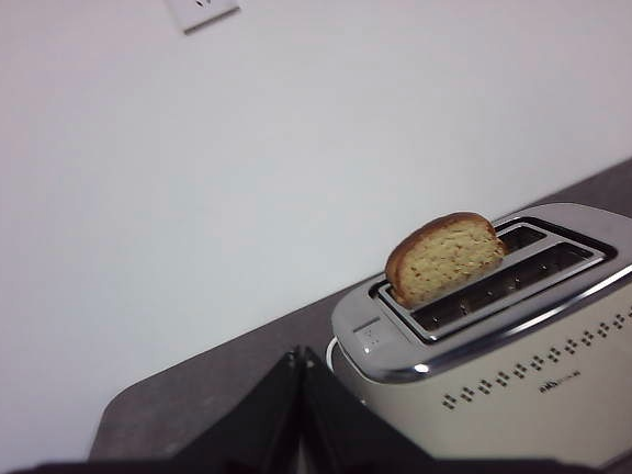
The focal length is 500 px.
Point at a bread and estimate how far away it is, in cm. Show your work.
Pixel: (456, 247)
Opposite edges: (390, 281), (494, 229)
Size in pixels = sqrt((494 - 390)^2 + (281 - 229)^2) = 116 px
Physical size ≈ 10.0 cm
Depth = focal length * physical size / size in pixels = 500 * 10.0 / 116 = 43.1 cm
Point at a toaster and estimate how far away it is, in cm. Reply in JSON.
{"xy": [519, 364], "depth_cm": 35.0}
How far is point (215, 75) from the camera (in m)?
0.740
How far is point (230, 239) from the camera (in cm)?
82.5
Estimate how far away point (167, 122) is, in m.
0.750
